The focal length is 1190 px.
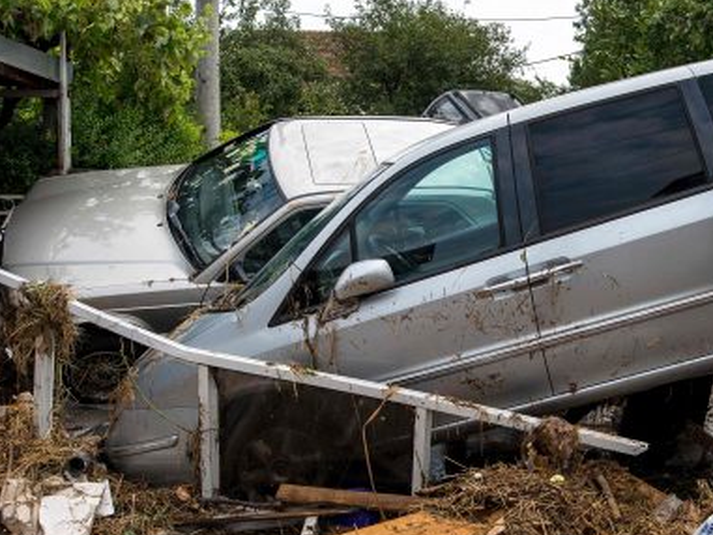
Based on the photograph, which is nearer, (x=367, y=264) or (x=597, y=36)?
(x=367, y=264)

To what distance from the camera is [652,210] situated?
6031 millimetres

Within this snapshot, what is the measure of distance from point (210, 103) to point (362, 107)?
18.0 meters

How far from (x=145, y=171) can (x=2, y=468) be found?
3766 mm

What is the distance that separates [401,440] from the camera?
6.21 metres

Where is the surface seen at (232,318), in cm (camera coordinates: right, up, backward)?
(-64, -27, -645)

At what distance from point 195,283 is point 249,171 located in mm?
1179

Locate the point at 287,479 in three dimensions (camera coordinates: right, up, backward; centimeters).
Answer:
(-36, -113, -645)

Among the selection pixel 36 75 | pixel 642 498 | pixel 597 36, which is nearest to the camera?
pixel 642 498

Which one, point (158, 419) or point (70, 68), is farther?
point (70, 68)

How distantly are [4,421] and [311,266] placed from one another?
1.88m

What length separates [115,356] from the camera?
7459 mm

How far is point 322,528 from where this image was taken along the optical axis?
6.09 m

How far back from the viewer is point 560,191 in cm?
615

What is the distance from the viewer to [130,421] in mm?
6609

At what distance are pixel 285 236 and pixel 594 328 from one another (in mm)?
2350

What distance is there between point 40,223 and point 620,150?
427 cm

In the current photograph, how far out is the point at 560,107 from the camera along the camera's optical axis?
6317mm

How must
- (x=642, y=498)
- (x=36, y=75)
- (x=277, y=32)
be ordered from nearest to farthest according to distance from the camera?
1. (x=642, y=498)
2. (x=36, y=75)
3. (x=277, y=32)

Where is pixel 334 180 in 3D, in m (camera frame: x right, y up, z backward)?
(-0.14, 0.58, -7.98)

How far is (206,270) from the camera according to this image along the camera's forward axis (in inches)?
298

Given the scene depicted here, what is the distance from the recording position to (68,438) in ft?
21.5

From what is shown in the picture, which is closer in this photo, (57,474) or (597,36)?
(57,474)
